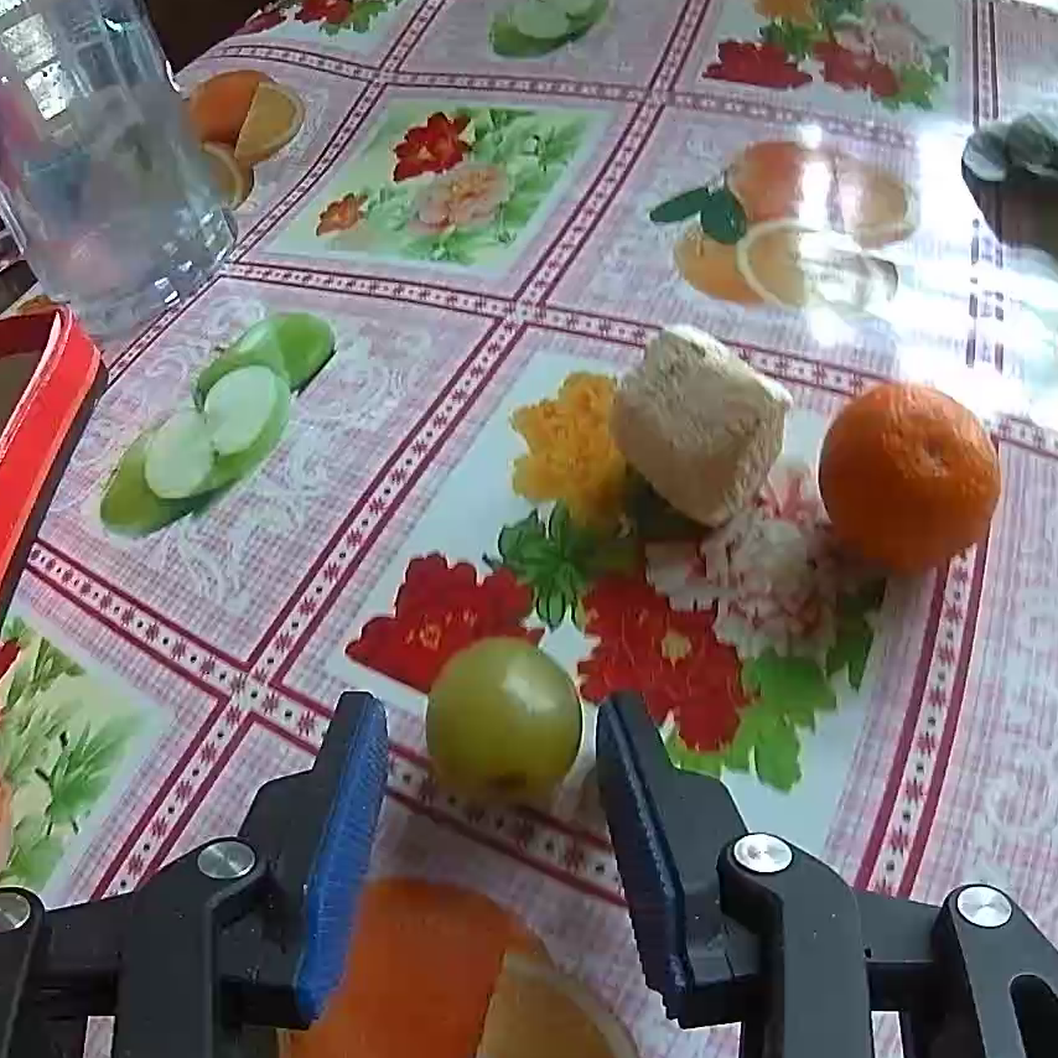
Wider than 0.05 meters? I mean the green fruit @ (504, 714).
No

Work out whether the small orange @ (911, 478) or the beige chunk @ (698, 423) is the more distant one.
beige chunk

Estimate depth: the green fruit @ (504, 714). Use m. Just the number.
0.113

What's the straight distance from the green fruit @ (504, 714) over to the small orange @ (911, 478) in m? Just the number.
0.080

